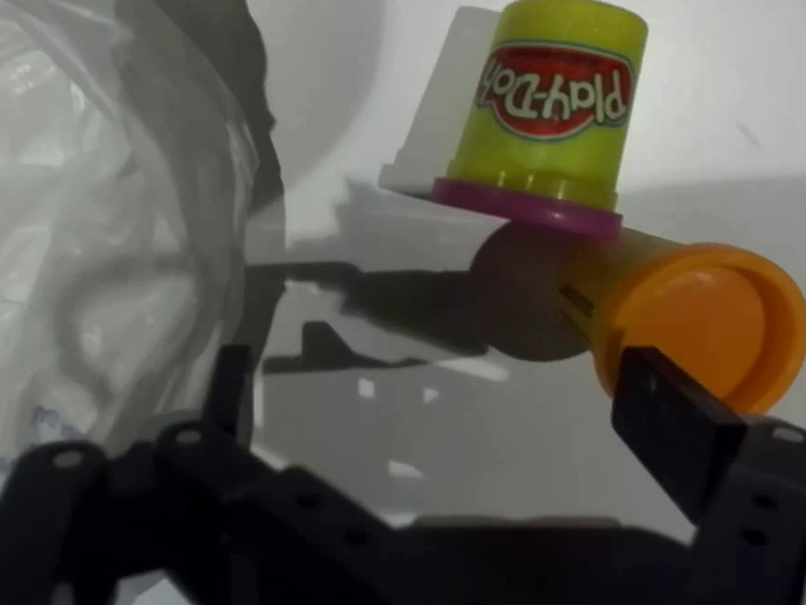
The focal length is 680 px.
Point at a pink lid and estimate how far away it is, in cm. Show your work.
Position in the image: (493, 200)
Opposite edges: (434, 186), (620, 229)
Apparent span = √((620 − 434)² + (229 − 186)²) = 191 px
Physical span ≈ 4.6 cm
Distance = focal length × physical span / apparent span = 680 × 4.6 / 191 = 16.4 cm
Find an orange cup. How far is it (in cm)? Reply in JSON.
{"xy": [698, 300], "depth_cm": 16.3}
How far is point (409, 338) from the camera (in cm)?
23.2
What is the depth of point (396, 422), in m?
0.24
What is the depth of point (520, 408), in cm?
23.9
